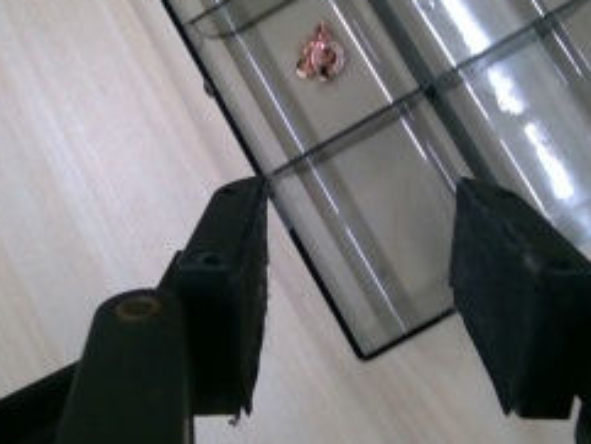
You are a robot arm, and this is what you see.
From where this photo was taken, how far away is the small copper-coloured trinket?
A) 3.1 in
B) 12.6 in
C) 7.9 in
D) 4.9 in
C) 7.9 in
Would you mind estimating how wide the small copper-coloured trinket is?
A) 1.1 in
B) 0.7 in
B) 0.7 in
